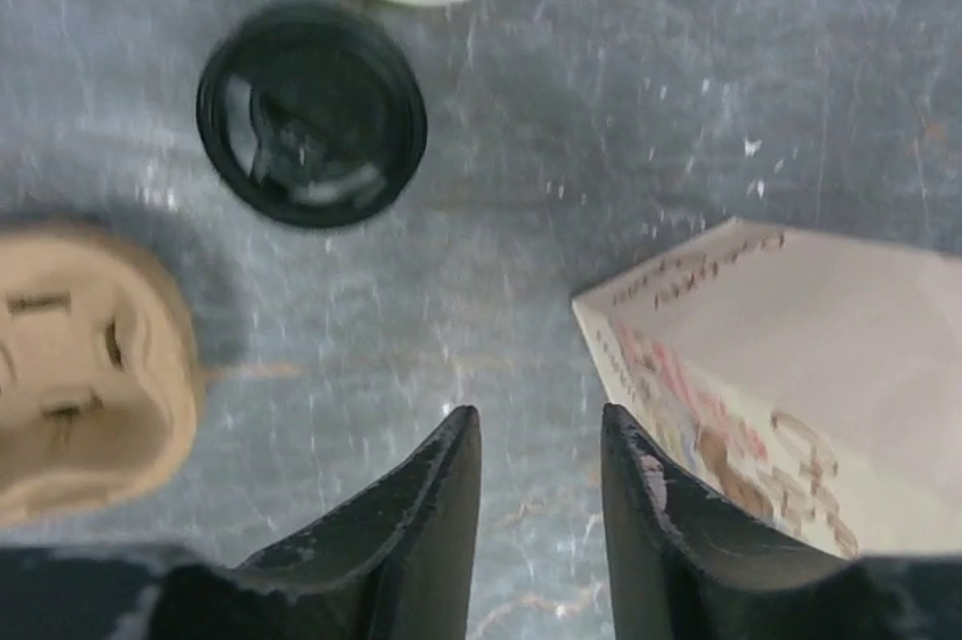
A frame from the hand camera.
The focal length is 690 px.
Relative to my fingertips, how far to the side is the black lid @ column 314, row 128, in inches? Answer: left: 3.9
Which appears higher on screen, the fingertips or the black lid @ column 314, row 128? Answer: The black lid @ column 314, row 128
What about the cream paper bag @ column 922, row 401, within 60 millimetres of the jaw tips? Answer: No
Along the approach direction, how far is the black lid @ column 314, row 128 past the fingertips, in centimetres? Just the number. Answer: 18.1
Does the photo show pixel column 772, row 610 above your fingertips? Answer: No
